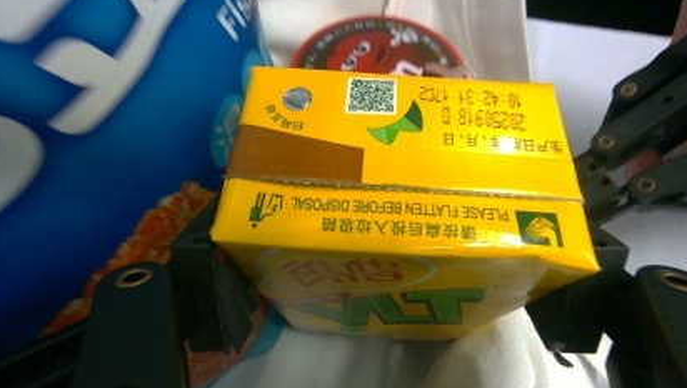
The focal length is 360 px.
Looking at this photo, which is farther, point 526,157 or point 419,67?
point 419,67

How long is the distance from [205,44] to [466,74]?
0.092 metres

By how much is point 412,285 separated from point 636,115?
0.402 feet

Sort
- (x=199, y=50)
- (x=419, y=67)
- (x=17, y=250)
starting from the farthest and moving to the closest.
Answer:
(x=419, y=67) > (x=199, y=50) > (x=17, y=250)

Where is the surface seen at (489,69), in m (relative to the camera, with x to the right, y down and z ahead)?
(0.062, -0.053, 0.151)

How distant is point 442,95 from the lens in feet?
0.210

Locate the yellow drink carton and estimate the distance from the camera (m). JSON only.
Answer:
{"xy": [401, 208], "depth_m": 0.056}

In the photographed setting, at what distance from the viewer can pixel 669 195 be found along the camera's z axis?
0.123 meters

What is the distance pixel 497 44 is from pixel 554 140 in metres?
0.103

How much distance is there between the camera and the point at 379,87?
6.5cm

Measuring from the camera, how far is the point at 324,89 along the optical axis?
0.214ft

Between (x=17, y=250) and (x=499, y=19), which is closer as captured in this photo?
(x=17, y=250)

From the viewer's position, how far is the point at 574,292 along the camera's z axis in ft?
0.217

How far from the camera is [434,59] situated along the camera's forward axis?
131 millimetres

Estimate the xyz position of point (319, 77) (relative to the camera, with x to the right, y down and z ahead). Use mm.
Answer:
(-4, -21, 67)

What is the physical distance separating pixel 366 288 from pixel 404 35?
4.05 inches

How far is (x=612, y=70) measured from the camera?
0.746ft

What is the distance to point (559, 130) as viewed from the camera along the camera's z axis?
0.061 metres
